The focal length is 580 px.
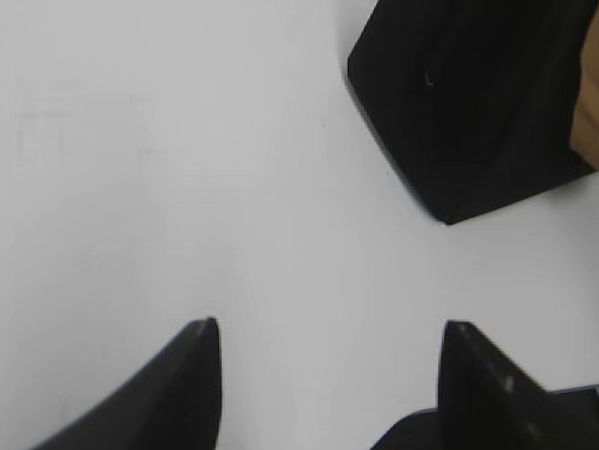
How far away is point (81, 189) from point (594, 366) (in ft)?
1.150

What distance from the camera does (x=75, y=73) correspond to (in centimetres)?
44.0

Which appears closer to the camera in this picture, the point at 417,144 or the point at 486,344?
the point at 486,344

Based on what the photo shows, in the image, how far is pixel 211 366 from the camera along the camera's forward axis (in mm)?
109

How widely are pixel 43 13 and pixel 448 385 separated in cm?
46.4

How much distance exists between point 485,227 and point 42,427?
0.995 ft

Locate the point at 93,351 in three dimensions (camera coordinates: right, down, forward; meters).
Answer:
(-0.118, 0.073, 0.345)

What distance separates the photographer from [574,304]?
389mm

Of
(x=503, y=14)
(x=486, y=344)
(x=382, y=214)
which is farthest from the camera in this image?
(x=382, y=214)

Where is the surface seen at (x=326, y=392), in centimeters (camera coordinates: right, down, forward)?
(1.6, 9.8, 34.6)

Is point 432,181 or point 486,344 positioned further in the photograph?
point 432,181

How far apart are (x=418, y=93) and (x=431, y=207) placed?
8.2 cm

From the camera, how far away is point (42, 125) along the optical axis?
0.415 m

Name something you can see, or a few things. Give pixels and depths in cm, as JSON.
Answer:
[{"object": "bag", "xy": [473, 82], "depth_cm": 33.1}]

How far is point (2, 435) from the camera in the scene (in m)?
0.322

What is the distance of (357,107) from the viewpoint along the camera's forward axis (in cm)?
45.7

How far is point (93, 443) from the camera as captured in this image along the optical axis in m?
0.076

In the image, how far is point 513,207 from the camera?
0.425m
